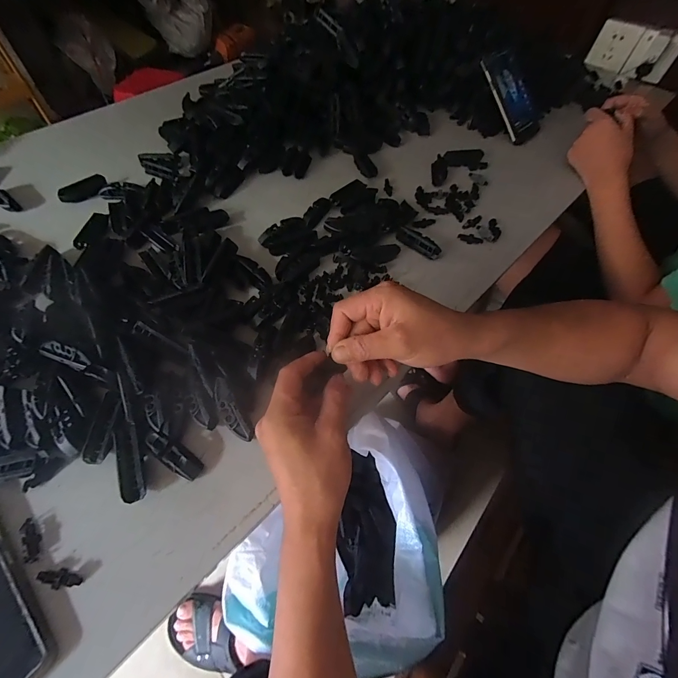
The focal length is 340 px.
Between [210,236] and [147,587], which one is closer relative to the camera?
[147,587]

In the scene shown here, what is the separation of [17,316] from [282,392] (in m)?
0.357

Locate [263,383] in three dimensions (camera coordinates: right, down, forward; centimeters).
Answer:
(-8.5, 4.8, 37.3)

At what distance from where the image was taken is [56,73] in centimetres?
127.4

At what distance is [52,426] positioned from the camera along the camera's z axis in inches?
12.65

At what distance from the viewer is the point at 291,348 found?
1.288 feet

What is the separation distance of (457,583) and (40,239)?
2.666 feet

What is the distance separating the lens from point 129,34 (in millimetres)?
1282

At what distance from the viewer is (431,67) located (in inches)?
24.03

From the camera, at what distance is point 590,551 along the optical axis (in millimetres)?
437

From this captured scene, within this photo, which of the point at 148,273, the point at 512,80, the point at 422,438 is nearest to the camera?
the point at 148,273

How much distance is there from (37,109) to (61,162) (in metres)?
0.966

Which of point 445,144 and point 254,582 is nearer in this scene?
point 254,582

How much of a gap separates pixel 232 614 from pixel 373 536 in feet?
0.988

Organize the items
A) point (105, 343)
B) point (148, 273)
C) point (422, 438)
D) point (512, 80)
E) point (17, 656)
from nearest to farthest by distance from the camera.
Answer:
point (17, 656), point (105, 343), point (148, 273), point (512, 80), point (422, 438)

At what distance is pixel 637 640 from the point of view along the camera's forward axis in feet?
0.849

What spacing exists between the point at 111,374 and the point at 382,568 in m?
0.565

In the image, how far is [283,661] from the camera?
0.231 meters

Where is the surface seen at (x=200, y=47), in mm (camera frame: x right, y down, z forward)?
(-632, -1327, 1430)

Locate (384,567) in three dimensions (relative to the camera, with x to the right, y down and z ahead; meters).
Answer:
(0.078, 0.406, 0.635)

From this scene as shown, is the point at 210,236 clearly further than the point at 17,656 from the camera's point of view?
Yes

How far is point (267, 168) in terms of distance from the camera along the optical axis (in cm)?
55.3

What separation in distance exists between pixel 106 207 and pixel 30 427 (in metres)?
0.334
